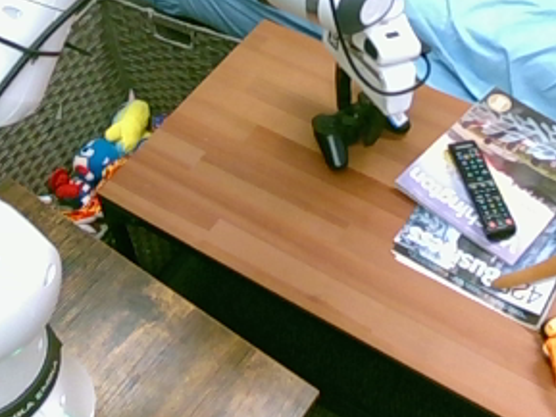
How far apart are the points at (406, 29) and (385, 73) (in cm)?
7.0
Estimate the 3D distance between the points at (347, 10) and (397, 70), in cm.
14.7
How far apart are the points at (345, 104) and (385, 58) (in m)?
0.215
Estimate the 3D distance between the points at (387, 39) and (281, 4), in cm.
15.5
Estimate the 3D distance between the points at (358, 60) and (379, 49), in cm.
9.3
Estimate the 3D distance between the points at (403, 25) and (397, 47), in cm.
4.2
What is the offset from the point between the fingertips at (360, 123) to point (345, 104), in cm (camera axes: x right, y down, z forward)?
-2.3, -3.0, 1.9
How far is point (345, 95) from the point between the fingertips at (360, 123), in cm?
5.1
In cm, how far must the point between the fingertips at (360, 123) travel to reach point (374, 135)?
5.4
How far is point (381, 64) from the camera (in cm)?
105.0
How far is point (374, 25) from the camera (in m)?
0.986
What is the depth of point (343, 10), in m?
0.952
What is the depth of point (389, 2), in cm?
99.6
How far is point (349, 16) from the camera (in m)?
0.955
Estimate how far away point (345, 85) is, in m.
1.219
